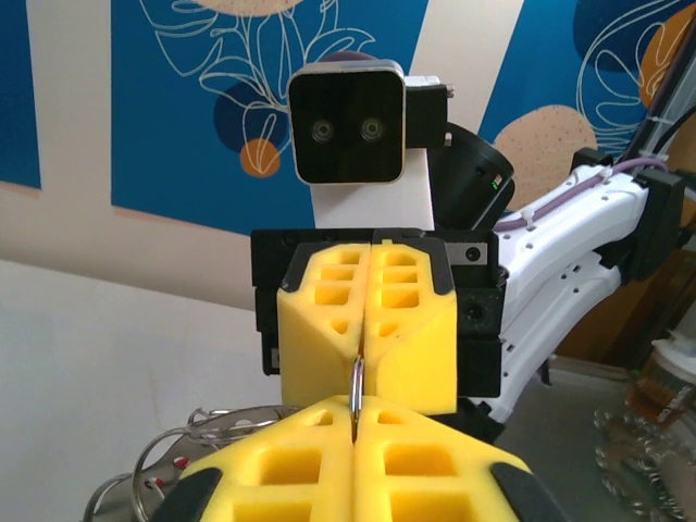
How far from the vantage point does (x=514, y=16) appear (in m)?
0.576

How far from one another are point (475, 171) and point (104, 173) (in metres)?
0.645

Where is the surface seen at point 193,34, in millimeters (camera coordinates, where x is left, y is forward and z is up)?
(217, 590, 315)

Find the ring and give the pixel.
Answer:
(356, 395)

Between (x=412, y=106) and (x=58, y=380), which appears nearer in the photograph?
(x=412, y=106)

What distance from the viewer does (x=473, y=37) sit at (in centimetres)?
58.7

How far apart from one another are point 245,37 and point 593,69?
49.5cm

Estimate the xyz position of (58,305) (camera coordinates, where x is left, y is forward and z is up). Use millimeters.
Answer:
(443, 645, -68)

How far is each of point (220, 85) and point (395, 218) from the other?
538mm

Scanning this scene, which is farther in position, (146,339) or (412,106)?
(146,339)

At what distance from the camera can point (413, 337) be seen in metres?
0.102

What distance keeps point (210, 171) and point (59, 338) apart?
1.049ft

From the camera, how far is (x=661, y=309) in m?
1.002

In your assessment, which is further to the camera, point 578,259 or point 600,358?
point 600,358

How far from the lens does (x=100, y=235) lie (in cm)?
72.3

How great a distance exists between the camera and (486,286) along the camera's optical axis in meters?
0.173

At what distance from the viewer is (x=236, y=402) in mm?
559

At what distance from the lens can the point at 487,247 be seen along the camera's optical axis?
173mm
